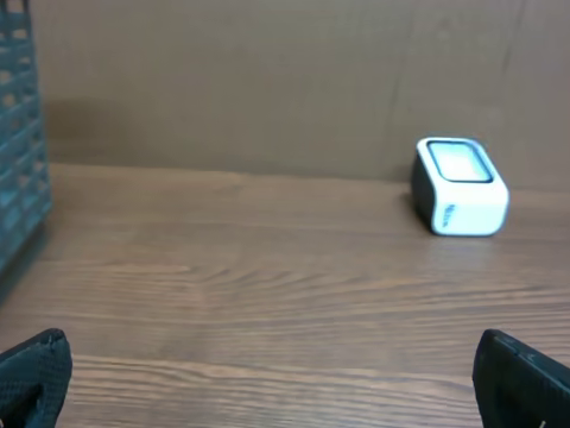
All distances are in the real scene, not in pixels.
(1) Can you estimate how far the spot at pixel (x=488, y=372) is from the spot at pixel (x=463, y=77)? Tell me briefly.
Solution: It comes to 57.8 cm.
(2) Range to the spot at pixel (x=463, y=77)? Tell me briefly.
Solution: 56.9 cm, roughly.
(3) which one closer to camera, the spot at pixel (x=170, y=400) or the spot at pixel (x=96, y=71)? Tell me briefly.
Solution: Going with the spot at pixel (x=170, y=400).
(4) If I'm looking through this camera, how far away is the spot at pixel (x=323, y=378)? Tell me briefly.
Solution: Around 29.4 cm.
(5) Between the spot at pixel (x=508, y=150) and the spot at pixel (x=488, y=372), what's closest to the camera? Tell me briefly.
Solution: The spot at pixel (x=488, y=372), I think.
